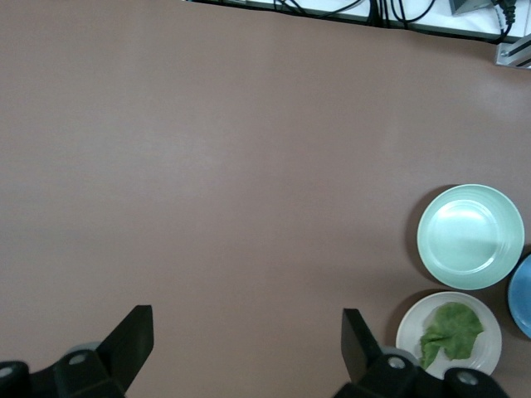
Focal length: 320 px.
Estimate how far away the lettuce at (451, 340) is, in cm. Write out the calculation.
Real size ≈ 9.3 cm
Endpoints: (427, 327), (471, 350)
Apparent size = √((471 − 427)² + (350 − 327)²) = 50 px
Distance from the camera = focal length × real size / apparent size = 320 × 9.3 / 50 = 59.5 cm
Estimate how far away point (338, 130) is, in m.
0.613
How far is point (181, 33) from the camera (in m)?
0.609
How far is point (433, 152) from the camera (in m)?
0.613
